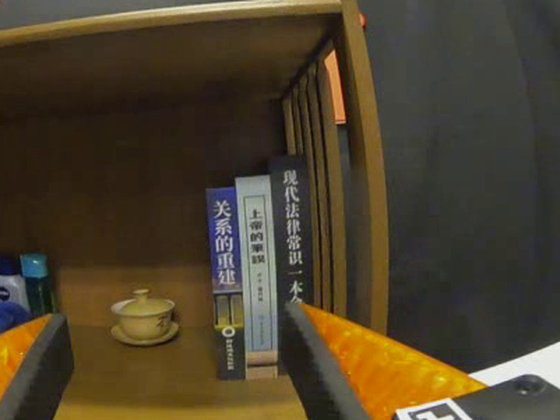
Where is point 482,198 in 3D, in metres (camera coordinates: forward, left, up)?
(1.166, -0.554, 0.012)

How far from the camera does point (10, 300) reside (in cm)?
60.3

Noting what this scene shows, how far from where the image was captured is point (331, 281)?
445mm

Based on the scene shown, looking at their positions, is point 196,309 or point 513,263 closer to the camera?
point 196,309

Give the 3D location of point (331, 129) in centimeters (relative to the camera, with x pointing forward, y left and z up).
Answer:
(42.6, -5.0, 8.5)

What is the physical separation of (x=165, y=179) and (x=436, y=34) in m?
0.898

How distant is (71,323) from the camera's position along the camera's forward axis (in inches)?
26.58

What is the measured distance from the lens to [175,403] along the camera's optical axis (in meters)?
0.451

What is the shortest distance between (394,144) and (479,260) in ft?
1.451

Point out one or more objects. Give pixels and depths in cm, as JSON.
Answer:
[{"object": "lidded teacup", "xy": [144, 317], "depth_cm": 58.2}, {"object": "desk", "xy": [175, 408], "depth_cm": 43.9}, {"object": "wooden cabinet", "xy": [91, 198], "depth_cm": 67.3}]

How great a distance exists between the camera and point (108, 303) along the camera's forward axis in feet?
2.233

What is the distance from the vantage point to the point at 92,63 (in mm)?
400

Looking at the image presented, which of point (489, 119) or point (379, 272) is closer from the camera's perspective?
point (379, 272)

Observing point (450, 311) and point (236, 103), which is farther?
point (450, 311)

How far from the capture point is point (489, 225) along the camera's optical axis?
1.175 metres

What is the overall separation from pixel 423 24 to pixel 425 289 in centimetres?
80.5

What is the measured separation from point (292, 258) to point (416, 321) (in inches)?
33.67

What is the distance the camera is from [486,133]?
115.3 centimetres
